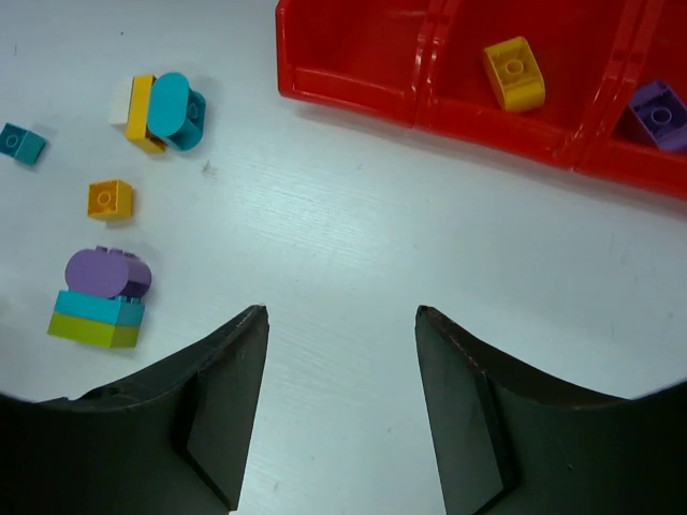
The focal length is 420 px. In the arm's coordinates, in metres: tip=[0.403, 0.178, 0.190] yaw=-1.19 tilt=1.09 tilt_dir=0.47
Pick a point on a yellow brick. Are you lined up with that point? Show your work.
Yellow brick: pixel (513, 73)
Going straight down, the gripper lands at: (384, 335)
Gap right in the picture: about 0.108 m
Gap up in the picture: about 0.196 m
Picture right, in the arm's axes = (cos(yaw), sin(yaw)) = (cos(-1.19), sin(-1.19)) = (0.372, -0.928)
Picture up, in the arm's axes = (-sin(yaw), cos(yaw)) = (0.928, 0.372)
Move = gap right * picture right + gap up * picture up = 0.108 * (0.372, -0.928) + 0.196 * (0.928, 0.372) = (0.222, -0.027) m
Goal = tip + move = (0.403, 0.178) + (0.222, -0.027) = (0.625, 0.151) m
Length of the move = sqrt(0.222^2 + (-0.027)^2) = 0.224 m
Lined up (within 0.02 m)? 0.224 >= 0.02, so no
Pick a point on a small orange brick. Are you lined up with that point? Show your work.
Small orange brick: pixel (111, 199)
Going straight down, the gripper lands at: (384, 335)
Gap right in the picture: about -0.240 m
Gap up in the picture: about 0.122 m
Picture right, in the arm's axes = (cos(yaw), sin(yaw)) = (cos(-1.19), sin(-1.19)) = (0.372, -0.928)
Picture up, in the arm's axes = (-sin(yaw), cos(yaw)) = (0.928, 0.372)
Move = gap right * picture right + gap up * picture up = -0.240 * (0.372, -0.928) + 0.122 * (0.928, 0.372) = (0.024, 0.268) m
Goal = tip + move = (0.403, 0.178) + (0.024, 0.268) = (0.427, 0.446) m
Length of the move = sqrt(0.024^2 + 0.268^2) = 0.269 m
Lined up (within 0.02 m)? 0.269 >= 0.02, so no
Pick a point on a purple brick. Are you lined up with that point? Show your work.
Purple brick: pixel (657, 113)
Going straight down, the gripper lands at: (384, 335)
Gap right in the picture: about 0.203 m
Gap up in the picture: about 0.154 m
Picture right, in the arm's axes = (cos(yaw), sin(yaw)) = (cos(-1.19), sin(-1.19)) = (0.372, -0.928)
Picture up, in the arm's axes = (-sin(yaw), cos(yaw)) = (0.928, 0.372)
Move = gap right * picture right + gap up * picture up = 0.203 * (0.372, -0.928) + 0.154 * (0.928, 0.372) = (0.218, -0.131) m
Goal = tip + move = (0.403, 0.178) + (0.218, -0.131) = (0.621, 0.047) m
Length of the move = sqrt(0.218^2 + (-0.131)^2) = 0.254 m
Lined up (within 0.02 m)? 0.254 >= 0.02, so no
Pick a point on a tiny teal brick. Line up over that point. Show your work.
Tiny teal brick: pixel (20, 143)
Going straight down, the gripper lands at: (384, 335)
Gap right in the picture: about -0.349 m
Gap up in the picture: about 0.188 m
Picture right, in the arm's axes = (cos(yaw), sin(yaw)) = (cos(-1.19), sin(-1.19)) = (0.372, -0.928)
Picture up, in the arm's axes = (-sin(yaw), cos(yaw)) = (0.928, 0.372)
Move = gap right * picture right + gap up * picture up = -0.349 * (0.372, -0.928) + 0.188 * (0.928, 0.372) = (0.045, 0.394) m
Goal = tip + move = (0.403, 0.178) + (0.045, 0.394) = (0.448, 0.572) m
Length of the move = sqrt(0.045^2 + 0.394^2) = 0.397 m
Lined up to begin with (within 0.02 m)? 0.397 >= 0.02, so no
